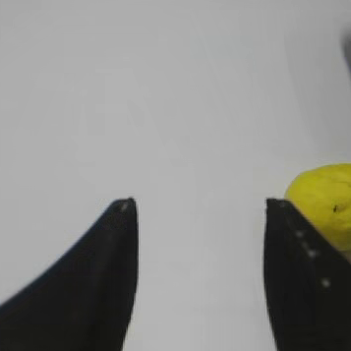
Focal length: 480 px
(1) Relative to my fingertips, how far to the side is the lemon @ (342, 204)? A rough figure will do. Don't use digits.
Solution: right: eleven centimetres
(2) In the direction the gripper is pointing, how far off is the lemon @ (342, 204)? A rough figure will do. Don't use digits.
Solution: twenty-one centimetres
